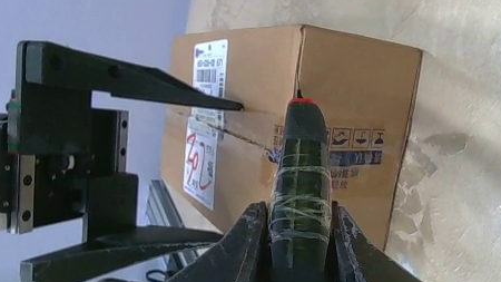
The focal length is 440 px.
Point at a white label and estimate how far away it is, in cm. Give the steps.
Position in the image: (202, 137)
Edge pixels: (197, 200), (202, 123)
Size in the image = √((202 − 197)² + (200 − 123)²) = 77 px
True size ≈ 6.3 cm
Depth = focal length × true size / size in the image = 440 × 6.3 / 77 = 36.0 cm
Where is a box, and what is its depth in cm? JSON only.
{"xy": [219, 158], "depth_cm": 32.3}
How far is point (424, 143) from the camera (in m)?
0.281
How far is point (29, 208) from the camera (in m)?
0.243
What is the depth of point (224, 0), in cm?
57.6
